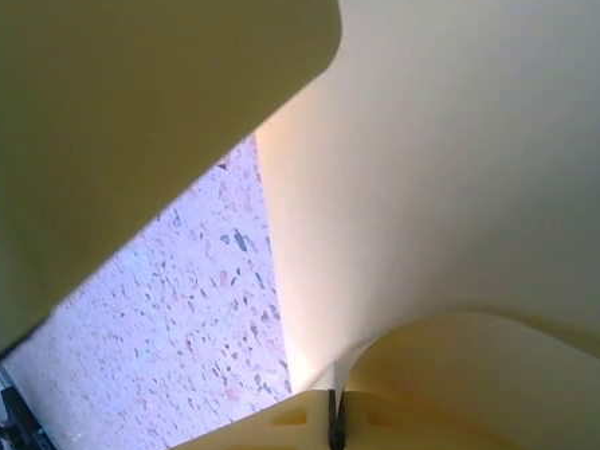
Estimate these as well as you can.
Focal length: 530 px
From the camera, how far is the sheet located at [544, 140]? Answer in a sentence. It's roughly 0.057 m from the lens.
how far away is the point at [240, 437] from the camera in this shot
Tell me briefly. Roughly 0.073 m.
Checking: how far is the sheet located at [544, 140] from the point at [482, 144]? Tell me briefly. Around 0.008 m, point to point.
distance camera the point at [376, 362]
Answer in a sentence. It's roughly 0.090 m from the lens.
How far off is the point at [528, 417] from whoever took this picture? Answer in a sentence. It's roughly 0.069 m from the lens.
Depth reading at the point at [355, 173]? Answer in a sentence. I'd estimate 0.082 m.
